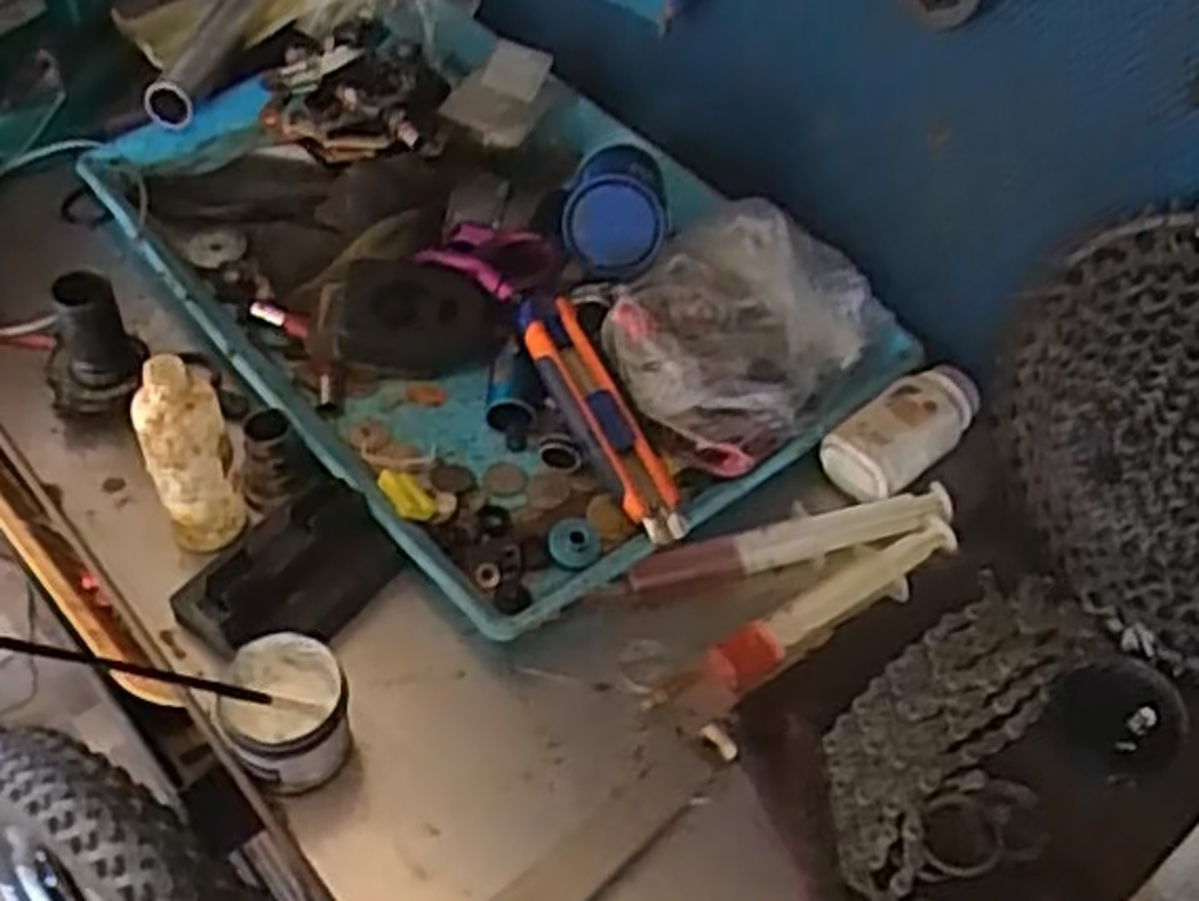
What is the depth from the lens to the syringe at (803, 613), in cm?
58.2
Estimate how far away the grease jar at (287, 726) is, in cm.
54.0
